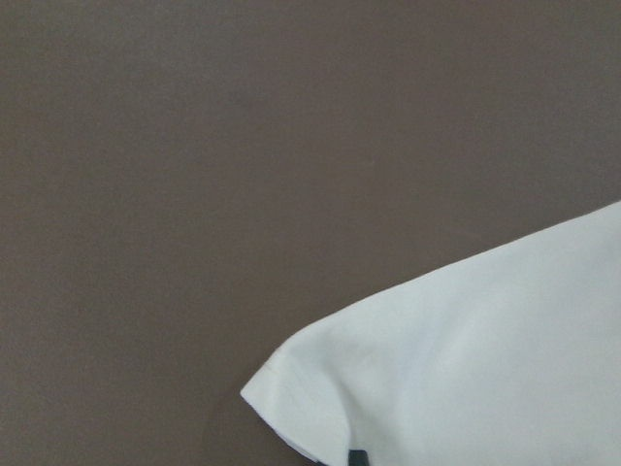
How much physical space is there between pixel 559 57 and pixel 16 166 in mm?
294

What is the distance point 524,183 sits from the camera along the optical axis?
0.23 m

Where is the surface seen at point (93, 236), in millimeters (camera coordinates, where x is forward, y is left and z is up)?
(223, 107, 0)

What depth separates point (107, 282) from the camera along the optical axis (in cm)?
21.8

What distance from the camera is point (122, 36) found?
0.25m

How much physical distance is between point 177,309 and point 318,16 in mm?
174

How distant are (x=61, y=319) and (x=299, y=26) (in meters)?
0.20

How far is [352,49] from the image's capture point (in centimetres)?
24.6

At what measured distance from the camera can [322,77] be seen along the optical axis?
24.3 cm

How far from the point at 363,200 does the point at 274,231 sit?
1.87 inches

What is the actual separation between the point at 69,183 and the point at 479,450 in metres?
0.23

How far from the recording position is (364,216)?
22.6cm

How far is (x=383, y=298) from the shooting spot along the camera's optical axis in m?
0.21

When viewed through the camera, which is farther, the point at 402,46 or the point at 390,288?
the point at 402,46

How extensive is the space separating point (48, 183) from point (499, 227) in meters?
0.23

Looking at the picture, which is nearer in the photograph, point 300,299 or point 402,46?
point 300,299

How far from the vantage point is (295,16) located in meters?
0.25

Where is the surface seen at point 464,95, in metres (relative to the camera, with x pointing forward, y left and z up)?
(0.241, -0.082, 0.075)

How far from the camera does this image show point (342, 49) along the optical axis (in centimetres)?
24.6

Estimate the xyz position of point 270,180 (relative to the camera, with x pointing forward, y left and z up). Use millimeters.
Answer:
(230, 21, 28)
